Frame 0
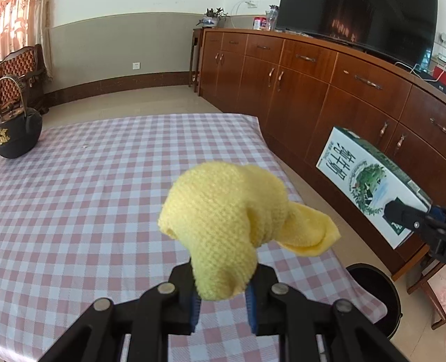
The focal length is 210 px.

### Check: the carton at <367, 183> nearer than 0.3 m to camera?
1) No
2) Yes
2) Yes

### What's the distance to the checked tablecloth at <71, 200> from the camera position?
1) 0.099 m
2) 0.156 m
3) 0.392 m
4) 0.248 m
4) 0.248 m

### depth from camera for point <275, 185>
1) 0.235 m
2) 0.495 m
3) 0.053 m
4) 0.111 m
4) 0.111 m

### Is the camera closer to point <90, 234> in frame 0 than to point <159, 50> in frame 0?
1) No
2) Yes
2) Yes

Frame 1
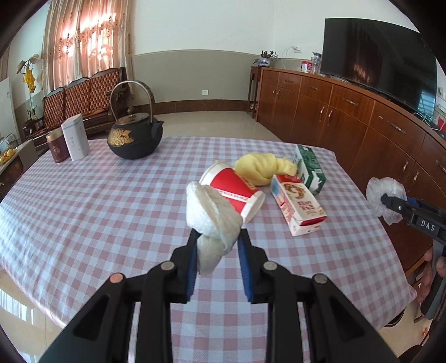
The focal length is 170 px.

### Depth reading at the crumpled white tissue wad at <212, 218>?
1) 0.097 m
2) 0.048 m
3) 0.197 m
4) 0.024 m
1) 0.097 m

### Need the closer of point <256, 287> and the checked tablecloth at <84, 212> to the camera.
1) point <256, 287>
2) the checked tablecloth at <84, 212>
1) point <256, 287>

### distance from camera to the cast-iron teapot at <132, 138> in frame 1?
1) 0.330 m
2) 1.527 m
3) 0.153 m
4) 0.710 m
1) 0.330 m

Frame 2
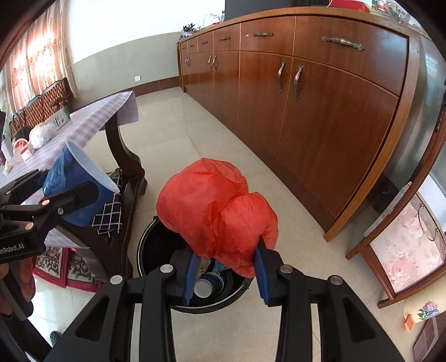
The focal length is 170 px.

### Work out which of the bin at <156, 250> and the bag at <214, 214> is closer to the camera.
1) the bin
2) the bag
2) the bag

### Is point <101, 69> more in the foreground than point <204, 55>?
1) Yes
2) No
2) No

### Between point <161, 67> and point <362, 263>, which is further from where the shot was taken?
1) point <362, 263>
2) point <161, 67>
2) point <161, 67>

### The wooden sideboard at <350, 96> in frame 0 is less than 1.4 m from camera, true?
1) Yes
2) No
1) Yes

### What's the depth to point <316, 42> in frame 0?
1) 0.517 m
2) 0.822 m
2) 0.822 m

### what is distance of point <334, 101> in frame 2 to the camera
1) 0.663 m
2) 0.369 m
2) 0.369 m

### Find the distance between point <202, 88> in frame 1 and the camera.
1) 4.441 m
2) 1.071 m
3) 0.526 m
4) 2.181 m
4) 2.181 m

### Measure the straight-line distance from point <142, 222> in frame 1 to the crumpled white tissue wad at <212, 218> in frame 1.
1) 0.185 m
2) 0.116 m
1) 0.185 m

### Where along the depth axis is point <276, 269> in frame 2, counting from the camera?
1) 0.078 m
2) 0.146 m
1) 0.078 m

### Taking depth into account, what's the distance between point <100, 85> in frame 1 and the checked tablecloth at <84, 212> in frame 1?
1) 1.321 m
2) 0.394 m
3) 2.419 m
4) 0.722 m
3) 2.419 m

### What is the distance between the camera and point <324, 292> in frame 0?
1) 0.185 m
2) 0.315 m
1) 0.185 m

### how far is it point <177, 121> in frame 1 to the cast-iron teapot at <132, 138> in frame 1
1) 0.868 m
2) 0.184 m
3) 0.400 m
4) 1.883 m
4) 1.883 m

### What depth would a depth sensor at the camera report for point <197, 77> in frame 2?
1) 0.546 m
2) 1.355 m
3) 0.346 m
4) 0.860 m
2) 1.355 m

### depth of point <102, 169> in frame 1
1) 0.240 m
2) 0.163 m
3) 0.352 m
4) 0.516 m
3) 0.352 m

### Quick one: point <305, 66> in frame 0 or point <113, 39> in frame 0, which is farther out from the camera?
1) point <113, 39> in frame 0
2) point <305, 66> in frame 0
1) point <113, 39> in frame 0

